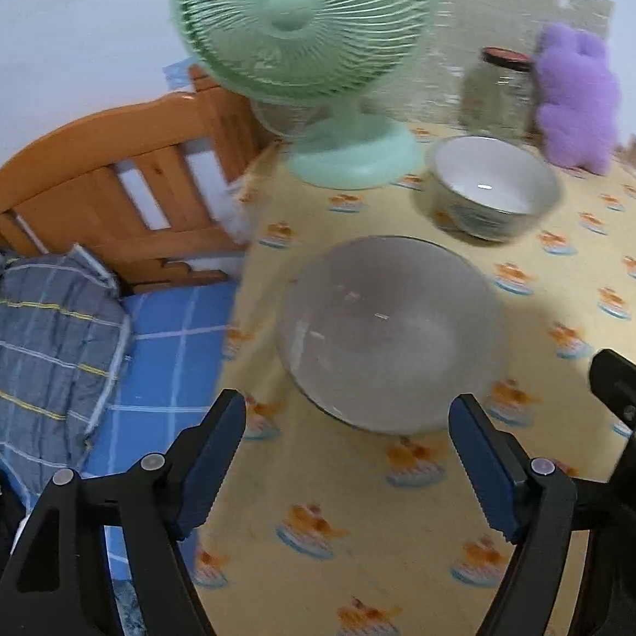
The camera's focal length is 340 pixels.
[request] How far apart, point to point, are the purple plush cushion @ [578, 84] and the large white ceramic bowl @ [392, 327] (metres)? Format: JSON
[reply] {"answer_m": 0.420}
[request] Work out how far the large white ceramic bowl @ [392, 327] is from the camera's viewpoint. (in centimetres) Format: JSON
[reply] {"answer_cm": 21.7}
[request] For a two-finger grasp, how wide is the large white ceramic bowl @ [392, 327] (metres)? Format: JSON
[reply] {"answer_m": 0.124}
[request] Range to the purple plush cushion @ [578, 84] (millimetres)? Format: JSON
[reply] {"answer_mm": 293}
